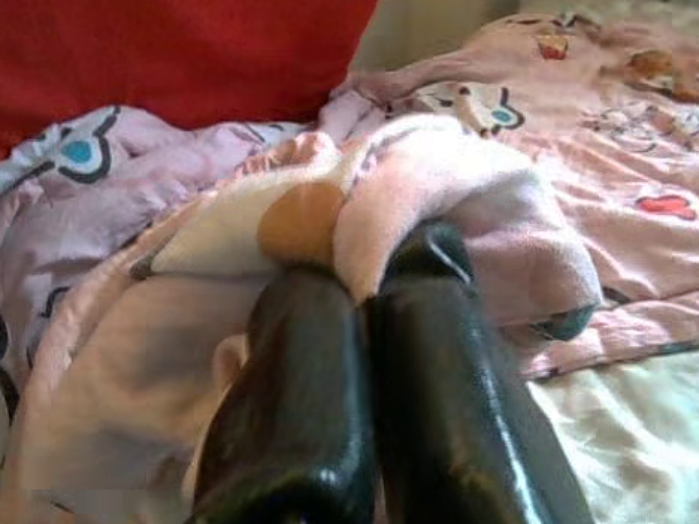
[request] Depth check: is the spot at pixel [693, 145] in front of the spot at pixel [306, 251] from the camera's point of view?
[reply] No
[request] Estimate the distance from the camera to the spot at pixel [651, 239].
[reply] 0.594 m
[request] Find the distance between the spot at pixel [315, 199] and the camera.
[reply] 0.089 m
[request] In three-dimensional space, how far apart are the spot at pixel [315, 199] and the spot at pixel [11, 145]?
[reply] 0.546 m
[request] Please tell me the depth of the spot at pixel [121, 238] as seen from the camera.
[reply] 0.519 m
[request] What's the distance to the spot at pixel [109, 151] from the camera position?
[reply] 0.564 m
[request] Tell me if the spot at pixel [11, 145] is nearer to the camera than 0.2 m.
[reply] No
